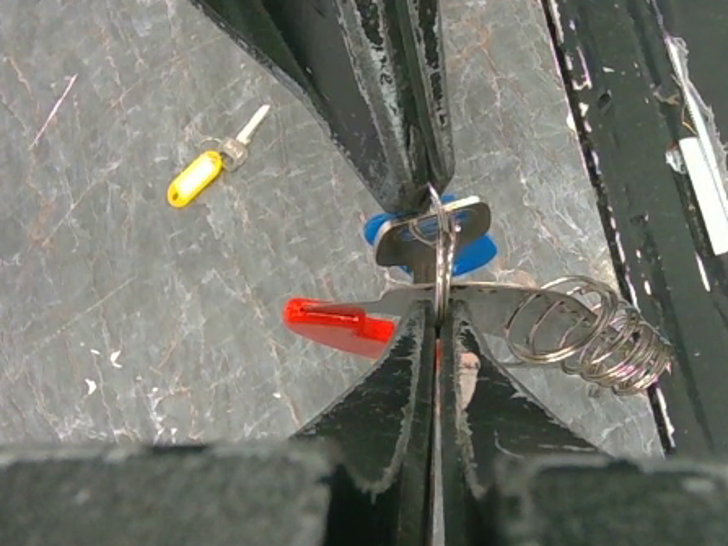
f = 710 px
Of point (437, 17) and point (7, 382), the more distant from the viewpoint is point (7, 382).
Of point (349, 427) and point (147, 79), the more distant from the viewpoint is point (147, 79).
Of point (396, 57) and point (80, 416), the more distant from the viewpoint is point (80, 416).
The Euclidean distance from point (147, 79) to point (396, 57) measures four hundred eighty-seven millimetres.
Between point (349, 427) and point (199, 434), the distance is three hundred eighty-eight millimetres.
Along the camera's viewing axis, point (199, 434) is four hundred fifty-four millimetres out.
